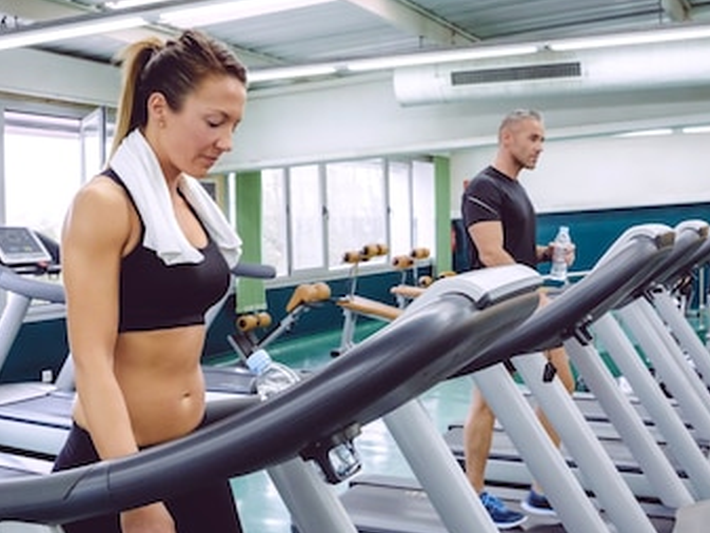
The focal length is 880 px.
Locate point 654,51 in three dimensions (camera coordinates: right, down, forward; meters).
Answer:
(2.13, -1.55, 6.73)

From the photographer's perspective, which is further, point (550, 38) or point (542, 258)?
point (550, 38)

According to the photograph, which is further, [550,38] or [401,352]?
[550,38]

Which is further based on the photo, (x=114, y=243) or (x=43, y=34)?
(x=43, y=34)

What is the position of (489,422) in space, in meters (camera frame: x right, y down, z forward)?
(0.48, 0.56, 3.25)

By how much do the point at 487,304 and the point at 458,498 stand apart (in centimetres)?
60

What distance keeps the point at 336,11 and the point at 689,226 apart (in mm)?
3871

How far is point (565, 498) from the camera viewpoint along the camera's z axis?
2366mm

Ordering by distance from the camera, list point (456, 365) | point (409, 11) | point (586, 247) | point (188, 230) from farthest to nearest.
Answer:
point (586, 247)
point (409, 11)
point (188, 230)
point (456, 365)

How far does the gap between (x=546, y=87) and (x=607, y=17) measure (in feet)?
3.48

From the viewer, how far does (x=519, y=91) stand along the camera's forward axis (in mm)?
7153

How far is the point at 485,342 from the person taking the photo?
1256 mm

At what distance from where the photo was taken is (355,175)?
39.9 ft

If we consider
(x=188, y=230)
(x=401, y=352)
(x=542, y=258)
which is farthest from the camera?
(x=542, y=258)

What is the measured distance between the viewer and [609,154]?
11.6 m

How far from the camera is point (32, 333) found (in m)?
6.69

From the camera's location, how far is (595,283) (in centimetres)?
233

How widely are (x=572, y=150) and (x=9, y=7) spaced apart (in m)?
7.90

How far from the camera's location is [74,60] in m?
7.14

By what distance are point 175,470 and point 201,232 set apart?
2.20ft

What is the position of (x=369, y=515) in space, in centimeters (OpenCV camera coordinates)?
(5, 99, 352)

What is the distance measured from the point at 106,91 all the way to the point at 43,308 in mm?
1994

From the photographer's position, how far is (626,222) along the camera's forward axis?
1147 cm
